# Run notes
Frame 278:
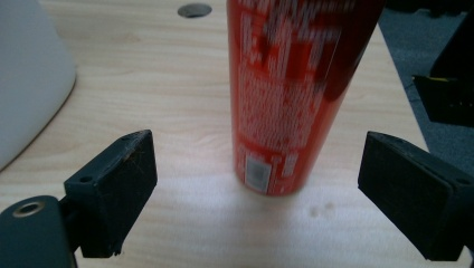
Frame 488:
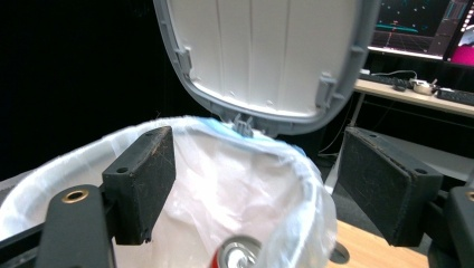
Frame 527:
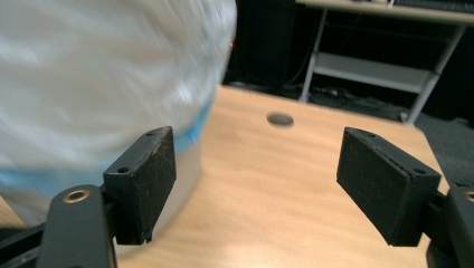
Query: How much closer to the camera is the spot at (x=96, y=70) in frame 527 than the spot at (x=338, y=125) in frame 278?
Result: 79 millimeters
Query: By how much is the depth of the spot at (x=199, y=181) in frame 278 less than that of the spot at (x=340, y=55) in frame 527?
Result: 1523 millimeters
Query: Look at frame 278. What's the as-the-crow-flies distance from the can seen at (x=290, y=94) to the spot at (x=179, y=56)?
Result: 206 millimeters
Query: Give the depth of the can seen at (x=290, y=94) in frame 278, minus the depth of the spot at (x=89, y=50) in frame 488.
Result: -1062 millimeters
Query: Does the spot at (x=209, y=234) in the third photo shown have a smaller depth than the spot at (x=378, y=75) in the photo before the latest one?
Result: yes
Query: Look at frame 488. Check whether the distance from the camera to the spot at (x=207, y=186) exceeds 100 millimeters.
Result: yes
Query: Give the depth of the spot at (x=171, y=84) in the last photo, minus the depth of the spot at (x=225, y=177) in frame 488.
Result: -117 millimeters
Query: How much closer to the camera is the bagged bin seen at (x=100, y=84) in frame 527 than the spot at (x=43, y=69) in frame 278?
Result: 70 millimeters
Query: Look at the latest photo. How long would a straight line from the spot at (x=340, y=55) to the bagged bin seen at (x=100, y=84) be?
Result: 1836 millimeters
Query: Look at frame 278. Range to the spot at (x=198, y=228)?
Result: 154 millimeters
